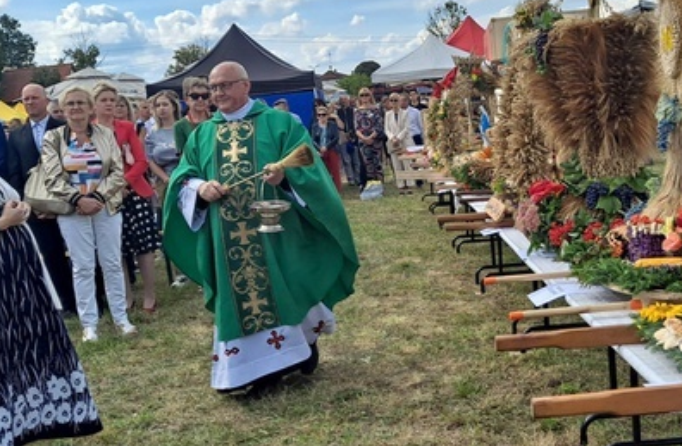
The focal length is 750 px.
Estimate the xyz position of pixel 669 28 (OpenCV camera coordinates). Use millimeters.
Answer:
(1952, -1155, 4230)

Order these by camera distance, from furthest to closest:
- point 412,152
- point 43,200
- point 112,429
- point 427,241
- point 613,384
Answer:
point 412,152 → point 427,241 → point 43,200 → point 112,429 → point 613,384

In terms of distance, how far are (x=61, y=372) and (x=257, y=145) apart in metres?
1.59

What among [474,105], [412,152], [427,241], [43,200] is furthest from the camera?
[412,152]

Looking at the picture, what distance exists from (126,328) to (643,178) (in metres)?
4.03

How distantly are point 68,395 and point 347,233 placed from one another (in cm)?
168

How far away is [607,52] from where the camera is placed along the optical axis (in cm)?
474

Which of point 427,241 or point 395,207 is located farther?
point 395,207

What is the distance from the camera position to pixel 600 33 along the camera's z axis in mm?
4722

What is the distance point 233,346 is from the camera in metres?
4.44

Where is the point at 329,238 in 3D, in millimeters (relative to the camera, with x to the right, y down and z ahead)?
(-61, 87, 4552)

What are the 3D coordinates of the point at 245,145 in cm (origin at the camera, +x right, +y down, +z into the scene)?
(-56, -46, 445)

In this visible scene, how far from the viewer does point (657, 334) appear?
2.83 metres

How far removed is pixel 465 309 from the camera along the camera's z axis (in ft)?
19.3

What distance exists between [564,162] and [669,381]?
278cm

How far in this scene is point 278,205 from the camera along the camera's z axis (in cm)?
413

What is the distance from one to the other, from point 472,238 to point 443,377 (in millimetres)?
2703

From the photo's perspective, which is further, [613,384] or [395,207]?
[395,207]

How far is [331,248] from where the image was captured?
4.54 metres

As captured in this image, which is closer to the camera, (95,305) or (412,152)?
(95,305)

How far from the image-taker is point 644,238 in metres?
3.85

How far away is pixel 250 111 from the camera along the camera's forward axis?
452 cm

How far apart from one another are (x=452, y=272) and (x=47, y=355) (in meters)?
4.18
